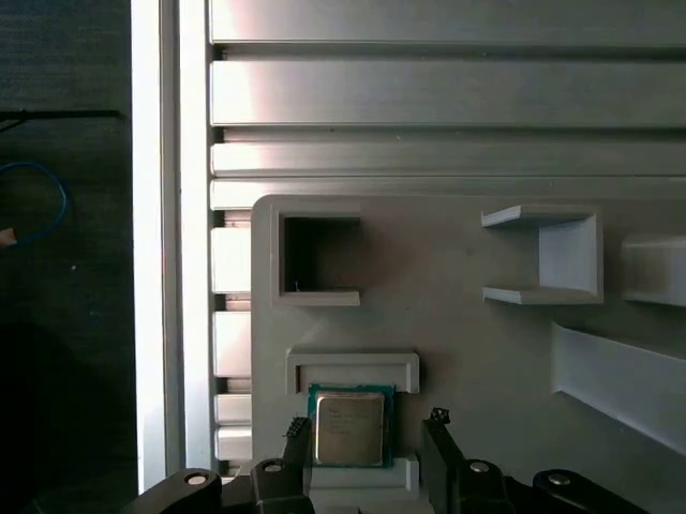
Q1. Compute the depth of the deeper square pocket seen at (318, 254) in camera coordinates. Use a full sentence.
A1. Relative to the camera, the deeper square pocket seen at (318, 254) sits at a depth of 8 inches.

Q2. Compute the depth of the grey fixture plate seen at (472, 364) in camera coordinates. Use a full sentence.
A2. Relative to the camera, the grey fixture plate seen at (472, 364) sits at a depth of 8 inches.

Q3. Compute the depth of the slatted table seen at (428, 96) in camera coordinates. Use a full sentence.
A3. Relative to the camera, the slatted table seen at (428, 96) sits at a depth of 8 inches.

Q4. Compute the depth of the cpu seen at (349, 427) in camera coordinates. Use a full sentence.
A4. Relative to the camera, the cpu seen at (349, 427) sits at a depth of 7 inches.

Q5. Compute the depth of point (378, 398) in camera coordinates. Use a full sentence.
A5. Relative to the camera, point (378, 398) sits at a depth of 7 inches.

Q6. Compute the depth of point (682, 240) in camera coordinates. Use a full sentence.
A6. Relative to the camera, point (682, 240) sits at a depth of 7 inches.

Q7. How far back from the lens is point (599, 363)? Use a full sentence.
A7. From the lens, point (599, 363) is about 7 inches away.

